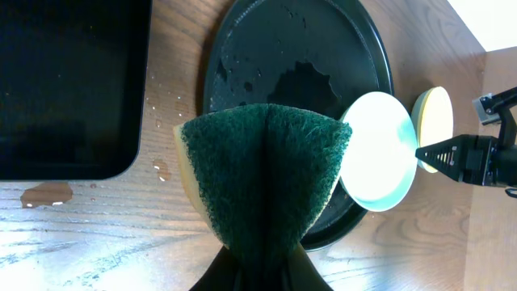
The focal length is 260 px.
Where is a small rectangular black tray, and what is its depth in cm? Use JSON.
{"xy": [74, 41], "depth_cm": 19.9}
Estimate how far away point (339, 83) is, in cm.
39.5
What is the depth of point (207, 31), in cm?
26.7
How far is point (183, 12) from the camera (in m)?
0.252
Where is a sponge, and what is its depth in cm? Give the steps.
Pixel: (261, 150)
Opposite edges: (202, 216), (328, 118)
Size in the image = √((328 - 202)² + (216 - 118)²) = 160 px
Actual size ≈ 4.9 cm
Distance = focal length · actual size / size in the image = 260 · 4.9 / 160 = 8.0 cm
